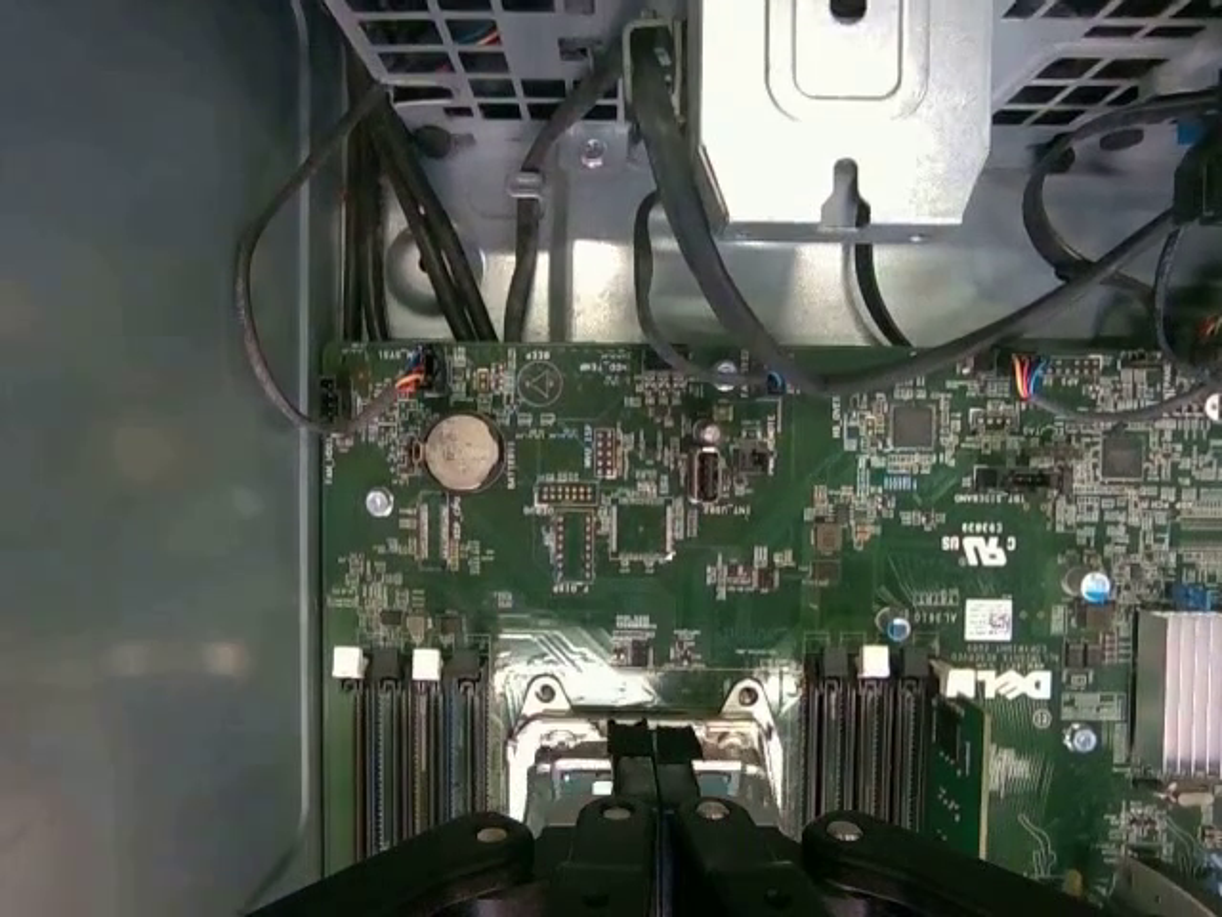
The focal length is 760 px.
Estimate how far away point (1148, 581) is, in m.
0.21
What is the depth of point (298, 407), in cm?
20.0
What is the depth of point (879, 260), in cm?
22.1
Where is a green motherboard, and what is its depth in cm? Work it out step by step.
Pixel: (927, 562)
Opposite edges: (325, 608), (1137, 626)
Apparent span = √((1137 − 325)² + (626 − 608)²) = 812 px
Physical span ≈ 22.8 cm
Depth = focal length × physical span ÷ apparent span = 760 × 22.8 ÷ 812 = 21.3 cm
